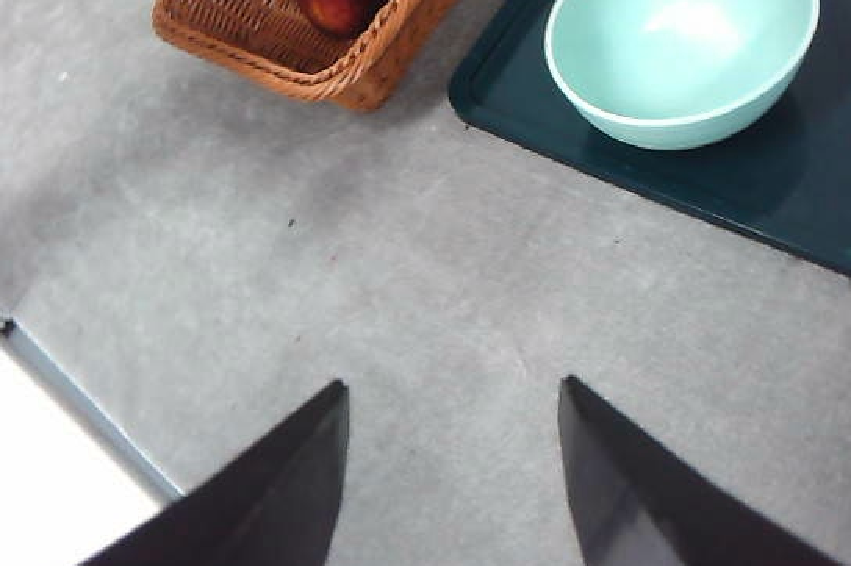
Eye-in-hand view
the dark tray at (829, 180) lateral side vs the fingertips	right
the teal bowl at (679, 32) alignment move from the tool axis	right 12 cm; up 3 cm
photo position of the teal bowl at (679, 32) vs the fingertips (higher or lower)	higher
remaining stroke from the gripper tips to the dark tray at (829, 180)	21 cm
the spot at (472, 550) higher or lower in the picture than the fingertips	lower
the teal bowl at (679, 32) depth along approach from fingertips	29 cm
